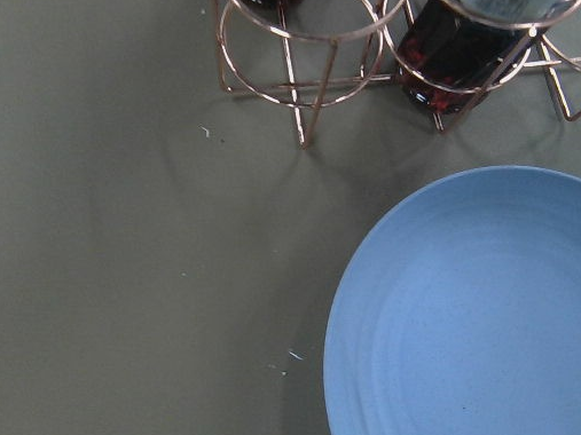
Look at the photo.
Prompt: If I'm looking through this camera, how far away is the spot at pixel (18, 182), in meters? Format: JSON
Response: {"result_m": 0.307}

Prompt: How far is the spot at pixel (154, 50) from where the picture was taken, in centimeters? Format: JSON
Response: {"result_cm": 33.7}

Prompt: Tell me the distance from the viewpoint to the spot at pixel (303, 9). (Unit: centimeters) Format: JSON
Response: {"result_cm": 35.6}

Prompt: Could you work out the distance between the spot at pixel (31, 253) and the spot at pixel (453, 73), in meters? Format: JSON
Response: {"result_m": 0.251}

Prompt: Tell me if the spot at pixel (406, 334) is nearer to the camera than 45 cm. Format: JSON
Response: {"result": true}

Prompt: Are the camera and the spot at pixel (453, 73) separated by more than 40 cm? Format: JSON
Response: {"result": false}

